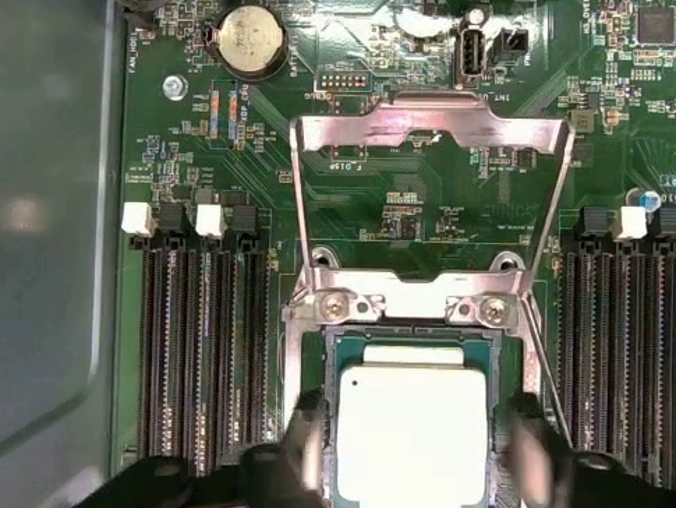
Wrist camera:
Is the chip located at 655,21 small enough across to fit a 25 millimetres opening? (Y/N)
Y.
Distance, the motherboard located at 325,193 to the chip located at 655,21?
About 113 millimetres.
